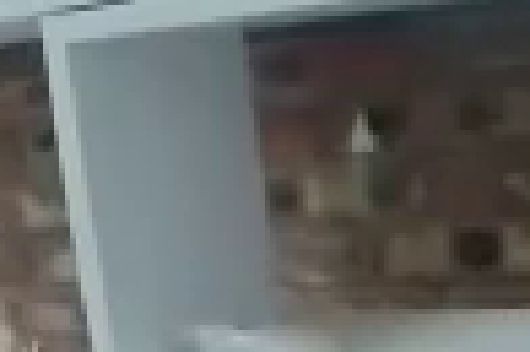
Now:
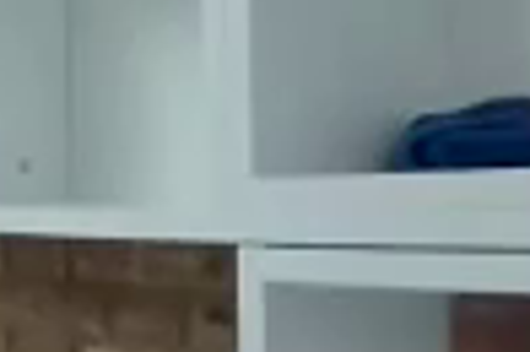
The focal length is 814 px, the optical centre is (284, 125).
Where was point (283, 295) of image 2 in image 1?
[85, 56]
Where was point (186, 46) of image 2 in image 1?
out of view
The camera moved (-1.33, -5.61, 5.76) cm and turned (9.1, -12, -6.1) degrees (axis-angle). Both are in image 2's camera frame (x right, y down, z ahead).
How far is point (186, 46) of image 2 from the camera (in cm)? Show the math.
Match in image 1: out of view, so can't triangulate
Depth ≈ 73.9 cm
